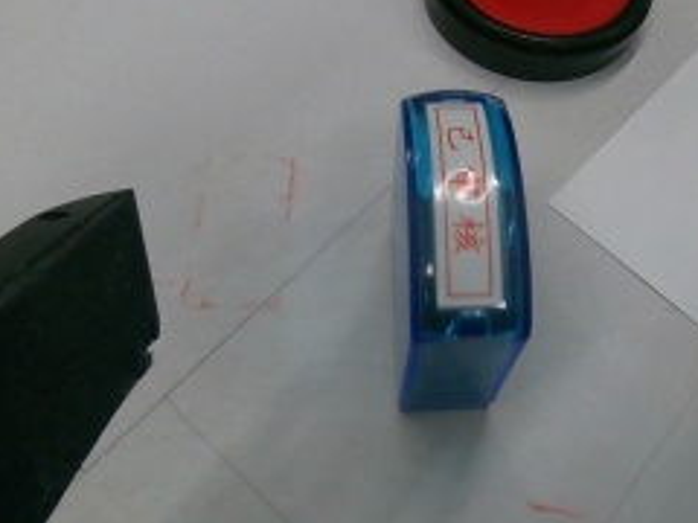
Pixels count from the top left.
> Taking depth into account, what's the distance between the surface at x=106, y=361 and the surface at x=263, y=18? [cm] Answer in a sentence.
The distance is about 14 cm.
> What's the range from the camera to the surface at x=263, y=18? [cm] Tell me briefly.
Around 19 cm.
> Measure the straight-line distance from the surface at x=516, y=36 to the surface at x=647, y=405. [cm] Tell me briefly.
Approximately 10 cm.
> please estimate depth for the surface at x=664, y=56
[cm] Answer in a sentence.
The surface at x=664, y=56 sits about 18 cm away.
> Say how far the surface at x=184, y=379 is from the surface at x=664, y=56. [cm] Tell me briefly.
Straight line: 16 cm.
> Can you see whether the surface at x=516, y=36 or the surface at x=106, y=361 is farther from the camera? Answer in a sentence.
The surface at x=516, y=36, it's more distant.
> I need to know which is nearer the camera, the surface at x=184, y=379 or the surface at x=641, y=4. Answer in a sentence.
The surface at x=184, y=379 is nearer.
